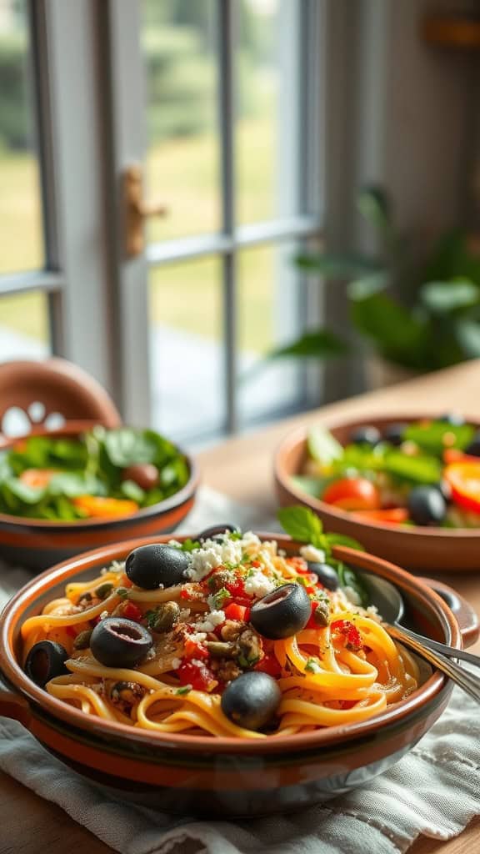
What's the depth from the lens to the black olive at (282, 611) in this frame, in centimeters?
77.8 cm

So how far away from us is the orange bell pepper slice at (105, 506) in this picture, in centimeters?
104.7 cm

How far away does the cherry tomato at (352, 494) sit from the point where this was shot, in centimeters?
106.7 cm

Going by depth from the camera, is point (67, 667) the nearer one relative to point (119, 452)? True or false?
true

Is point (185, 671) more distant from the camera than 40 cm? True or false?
true

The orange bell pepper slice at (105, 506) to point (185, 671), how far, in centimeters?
27.9 cm

